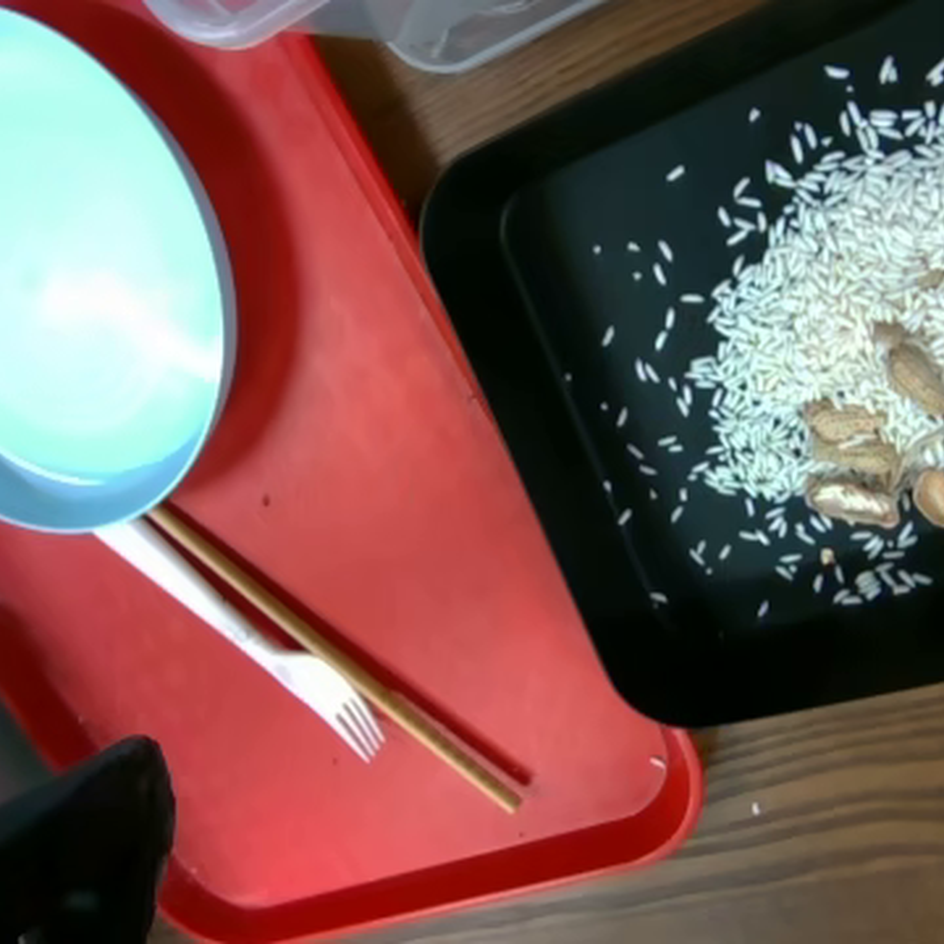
Lining the jaws up with the plate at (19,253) requires a translation of 21.0 centimetres left and 1.4 centimetres up.
